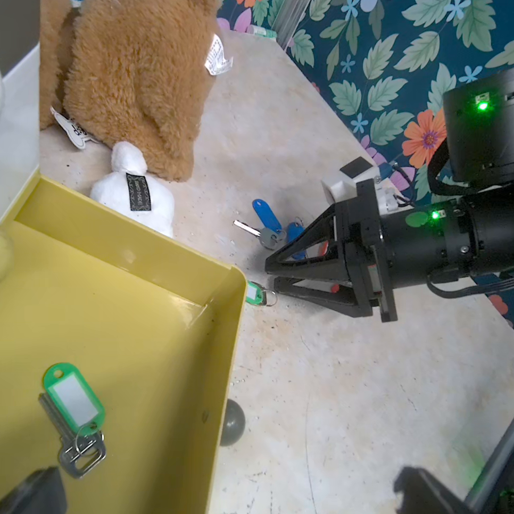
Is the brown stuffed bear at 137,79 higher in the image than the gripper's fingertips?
yes

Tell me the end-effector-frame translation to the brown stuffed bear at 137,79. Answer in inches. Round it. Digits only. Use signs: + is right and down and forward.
-3, -4, 11

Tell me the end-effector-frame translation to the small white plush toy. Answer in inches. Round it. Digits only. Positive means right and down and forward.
-3, -1, 9

